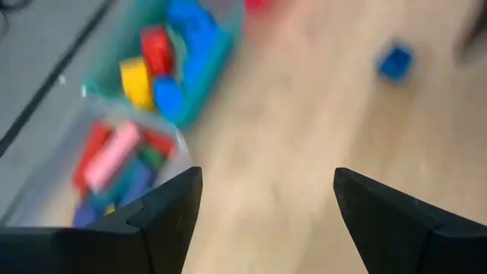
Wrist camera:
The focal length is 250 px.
Are my finger tips less than 100 mm off from the small blue block? Reply YES or NO. NO
